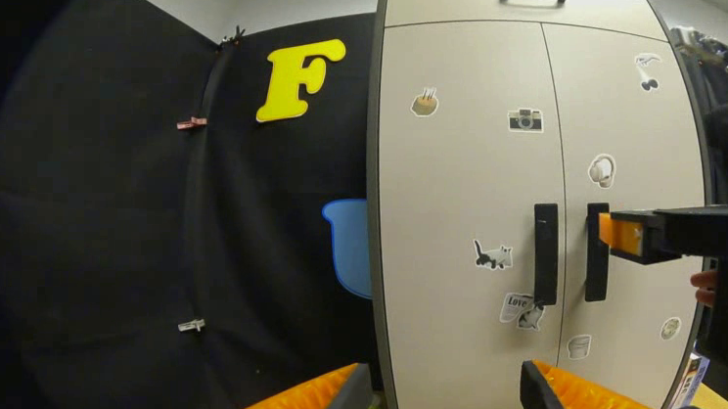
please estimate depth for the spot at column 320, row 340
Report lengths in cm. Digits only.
88.5
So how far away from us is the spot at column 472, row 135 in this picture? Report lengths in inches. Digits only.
15.3
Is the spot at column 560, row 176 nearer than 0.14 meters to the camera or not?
no
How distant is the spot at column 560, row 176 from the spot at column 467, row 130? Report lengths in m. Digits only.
0.144
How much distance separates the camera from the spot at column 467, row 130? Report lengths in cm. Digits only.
39.1
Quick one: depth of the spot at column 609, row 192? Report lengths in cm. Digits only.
32.4
